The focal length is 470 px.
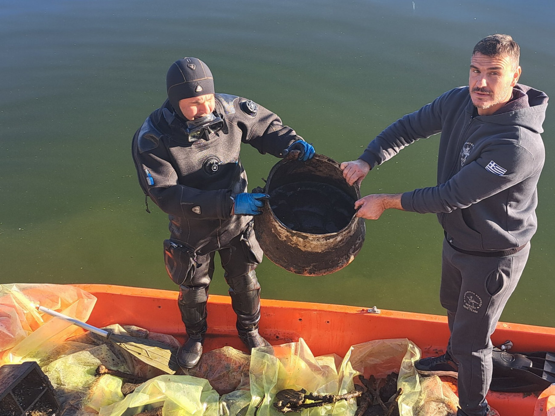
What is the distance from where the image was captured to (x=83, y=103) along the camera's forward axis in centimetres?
526

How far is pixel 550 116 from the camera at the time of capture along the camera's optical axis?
4.82 metres

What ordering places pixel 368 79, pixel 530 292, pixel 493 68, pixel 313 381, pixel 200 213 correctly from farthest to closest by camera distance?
pixel 368 79
pixel 530 292
pixel 313 381
pixel 200 213
pixel 493 68

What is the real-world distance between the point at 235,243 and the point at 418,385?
3.84ft

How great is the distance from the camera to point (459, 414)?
88.7 inches

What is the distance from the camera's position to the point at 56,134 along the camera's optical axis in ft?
15.9

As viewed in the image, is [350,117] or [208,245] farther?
[350,117]

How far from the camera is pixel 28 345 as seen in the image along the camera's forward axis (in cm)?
259

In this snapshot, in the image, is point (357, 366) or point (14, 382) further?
point (357, 366)

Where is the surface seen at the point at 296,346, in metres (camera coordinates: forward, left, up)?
(2.57, -0.10, -0.75)

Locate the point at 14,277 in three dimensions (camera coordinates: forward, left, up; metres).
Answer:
(3.62, 2.01, -0.53)

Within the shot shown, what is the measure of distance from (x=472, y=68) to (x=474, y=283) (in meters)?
0.88

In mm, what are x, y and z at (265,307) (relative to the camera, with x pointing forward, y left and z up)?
(2777, 71, -587)

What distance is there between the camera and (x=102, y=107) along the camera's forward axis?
17.1 feet

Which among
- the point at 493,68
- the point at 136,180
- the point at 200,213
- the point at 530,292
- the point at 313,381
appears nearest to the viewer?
the point at 493,68

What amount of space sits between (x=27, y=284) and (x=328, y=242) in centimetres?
191

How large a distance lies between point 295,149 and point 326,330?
115 centimetres

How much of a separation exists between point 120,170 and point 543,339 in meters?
3.64

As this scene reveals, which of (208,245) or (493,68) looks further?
(208,245)

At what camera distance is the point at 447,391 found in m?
2.40

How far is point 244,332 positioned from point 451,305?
3.73ft

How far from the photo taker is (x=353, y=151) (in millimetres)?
4473

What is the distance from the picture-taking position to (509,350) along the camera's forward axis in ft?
8.50
